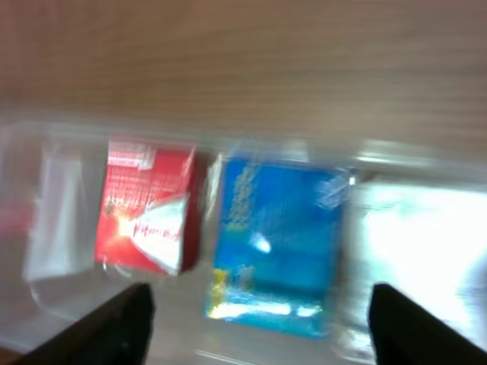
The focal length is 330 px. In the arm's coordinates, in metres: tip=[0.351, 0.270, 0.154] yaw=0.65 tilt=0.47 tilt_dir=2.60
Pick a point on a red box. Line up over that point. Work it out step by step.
Red box: pixel (151, 217)
Where the gripper would land: (291, 236)
Error right in the picture ≈ -0.103 m
Error up in the picture ≈ 0.009 m
Picture right, in the arm's axes = (cos(yaw), sin(yaw)) = (cos(0.65), sin(0.65)) = (0.796, 0.605)
Picture up, in the arm's axes = (-sin(yaw), cos(yaw)) = (-0.605, 0.796)
Move = error right × picture right + error up × picture up = -0.103 × (0.796, 0.605) + 0.009 × (-0.605, 0.796) = (-0.087, -0.055) m
Goal = tip + move = (0.351, 0.270) + (-0.087, -0.055) = (0.264, 0.215) m
Length of the move = √((-0.087)² + (-0.055)²) = 0.103 m
Lined up before moving (within 0.02 m)? 0.103 ≥ 0.02, so no
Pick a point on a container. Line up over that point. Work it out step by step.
Container: pixel (41, 283)
Where the gripper would land: (291, 236)
Error right in the picture ≈ -0.235 m
Error up in the picture ≈ -0.058 m
Picture right, in the arm's axes = (cos(yaw), sin(yaw)) = (cos(0.65), sin(0.65)) = (0.796, 0.605)
Picture up, in the arm's axes = (-sin(yaw), cos(yaw)) = (-0.605, 0.796)
Move = error right × picture right + error up × picture up = -0.235 × (0.796, 0.605) + (-0.058) × (-0.605, 0.796) = (-0.152, -0.188) m
Goal = tip + move = (0.351, 0.270) + (-0.152, -0.188) = (0.199, 0.082) m
Length of the move = √((-0.152)² + (-0.188)²) = 0.242 m
Lined up before moving (within 0.02 m)? 0.242 ≥ 0.02, so no
